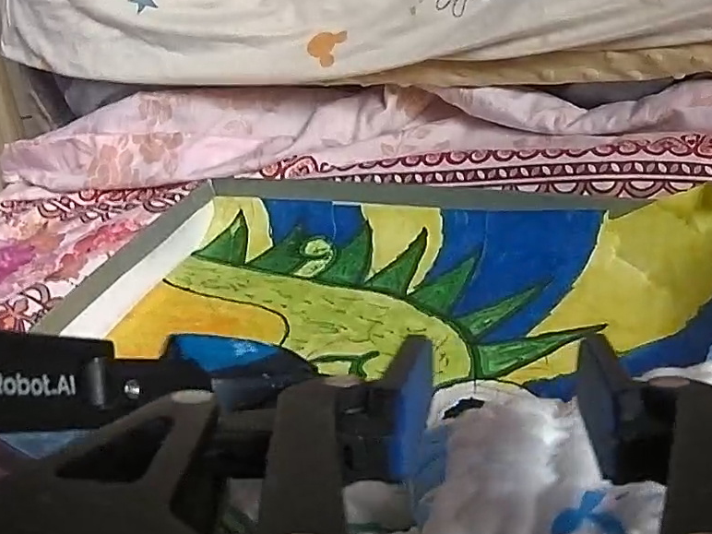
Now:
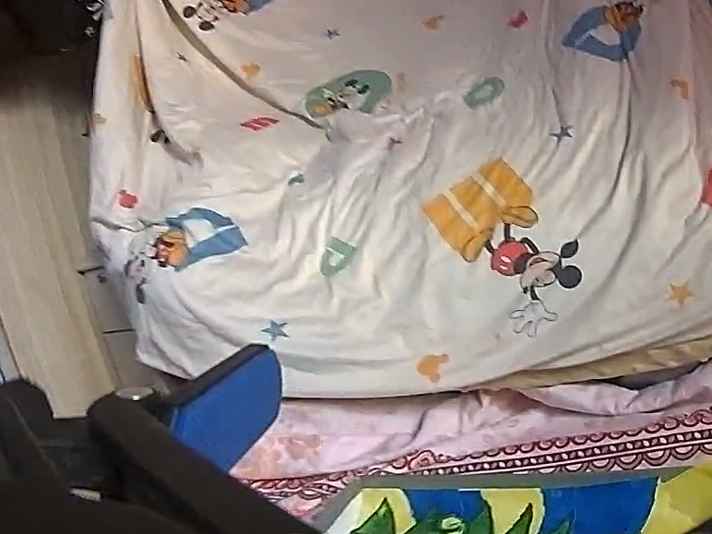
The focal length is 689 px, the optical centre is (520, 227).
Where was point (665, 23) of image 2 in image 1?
out of view
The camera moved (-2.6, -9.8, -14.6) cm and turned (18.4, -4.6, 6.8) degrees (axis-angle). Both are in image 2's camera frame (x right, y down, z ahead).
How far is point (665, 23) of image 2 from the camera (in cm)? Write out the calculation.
Match in image 1: out of view, so can't triangulate
Depth ≈ 82.5 cm
